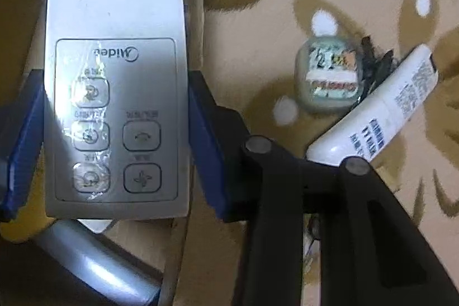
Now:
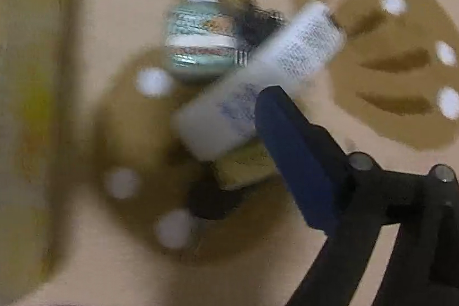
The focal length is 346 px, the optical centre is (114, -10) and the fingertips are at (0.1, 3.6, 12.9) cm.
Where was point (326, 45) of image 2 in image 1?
[427, 85]
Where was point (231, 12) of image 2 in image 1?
[356, 48]
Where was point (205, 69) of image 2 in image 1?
[334, 102]
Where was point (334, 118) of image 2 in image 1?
[424, 151]
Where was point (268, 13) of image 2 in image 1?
[385, 52]
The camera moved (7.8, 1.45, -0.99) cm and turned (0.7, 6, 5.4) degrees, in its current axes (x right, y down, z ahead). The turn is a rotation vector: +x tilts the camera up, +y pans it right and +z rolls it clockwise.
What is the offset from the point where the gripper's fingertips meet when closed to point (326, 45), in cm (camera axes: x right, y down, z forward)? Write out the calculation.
Match in image 1: (427, 85)
Lens distortion: too large to triangulate
Depth ≈ 20.8 cm
Right of the camera ≈ 14.9 cm
Down from the camera ≈ 3.9 cm
Offset = (right, down, depth) - fingertips = (14.9, 3.9, 20.8) - (0.1, 3.6, 12.9) = (14.8, 0.3, 7.9) cm
Would closing now pinch that exact spot? no
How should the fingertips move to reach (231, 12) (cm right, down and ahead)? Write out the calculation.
Match in image 1: (356, 48)
Lens distortion: too large to triangulate
Depth ≈ 23.5 cm
Right of the camera ≈ 8.3 cm
Down from the camera ≈ 1.5 cm
Offset = (right, down, depth) - fingertips = (8.3, 1.5, 23.5) - (0.1, 3.6, 12.9) = (8.2, -2.1, 10.6) cm
Would closing now pinch that exact spot? no
